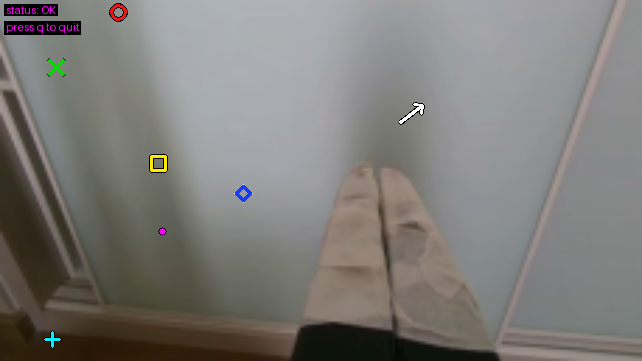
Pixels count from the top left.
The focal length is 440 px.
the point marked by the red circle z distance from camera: 58.1 centimetres
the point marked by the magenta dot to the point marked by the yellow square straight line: 14.6 centimetres
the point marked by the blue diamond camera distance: 71.5 centimetres
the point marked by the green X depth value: 63.6 centimetres
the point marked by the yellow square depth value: 70.5 centimetres
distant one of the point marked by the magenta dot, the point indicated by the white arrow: the point marked by the magenta dot
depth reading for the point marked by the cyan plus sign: 96.9 centimetres
